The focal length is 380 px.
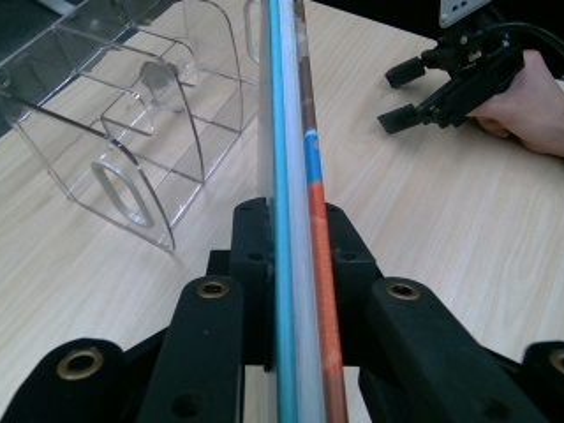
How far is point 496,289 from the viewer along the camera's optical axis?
342 millimetres

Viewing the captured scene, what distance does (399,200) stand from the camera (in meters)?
0.388

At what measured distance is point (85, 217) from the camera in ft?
1.186

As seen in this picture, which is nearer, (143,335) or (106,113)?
(143,335)

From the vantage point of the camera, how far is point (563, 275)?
0.352 metres

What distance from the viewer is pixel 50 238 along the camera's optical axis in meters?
0.347

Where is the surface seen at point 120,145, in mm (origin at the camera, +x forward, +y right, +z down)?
(231, -101, -41)

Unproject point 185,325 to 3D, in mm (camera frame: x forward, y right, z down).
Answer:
(62, -16, 19)

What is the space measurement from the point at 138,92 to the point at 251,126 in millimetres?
149

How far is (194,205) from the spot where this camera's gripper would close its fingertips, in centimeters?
27.5

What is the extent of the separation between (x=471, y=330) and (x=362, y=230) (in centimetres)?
12.1

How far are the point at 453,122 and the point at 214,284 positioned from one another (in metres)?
0.414

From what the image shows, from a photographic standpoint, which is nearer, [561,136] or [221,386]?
[221,386]

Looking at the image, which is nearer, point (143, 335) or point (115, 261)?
point (143, 335)

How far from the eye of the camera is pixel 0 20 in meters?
1.574

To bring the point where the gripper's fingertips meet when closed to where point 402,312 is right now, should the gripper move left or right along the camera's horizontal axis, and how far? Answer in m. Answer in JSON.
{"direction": "right", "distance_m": 0.020}

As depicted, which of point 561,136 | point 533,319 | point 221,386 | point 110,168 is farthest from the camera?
point 561,136

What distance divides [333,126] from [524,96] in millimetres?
184

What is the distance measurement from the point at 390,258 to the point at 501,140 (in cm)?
20.4

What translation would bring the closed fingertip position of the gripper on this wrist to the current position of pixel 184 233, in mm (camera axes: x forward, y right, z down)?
(243, -94, 13)

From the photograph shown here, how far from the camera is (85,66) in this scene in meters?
0.334

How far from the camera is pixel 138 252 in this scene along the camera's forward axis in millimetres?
344

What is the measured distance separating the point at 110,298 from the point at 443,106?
1.160 ft

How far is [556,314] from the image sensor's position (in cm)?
33.3

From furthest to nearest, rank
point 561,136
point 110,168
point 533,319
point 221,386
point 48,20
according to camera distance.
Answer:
point 48,20 → point 561,136 → point 533,319 → point 110,168 → point 221,386

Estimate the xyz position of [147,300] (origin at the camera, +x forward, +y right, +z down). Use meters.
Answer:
(0.321, -0.117, 0.077)

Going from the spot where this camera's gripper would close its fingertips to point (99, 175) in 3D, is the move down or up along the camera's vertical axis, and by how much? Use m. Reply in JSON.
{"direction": "up", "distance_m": 0.035}
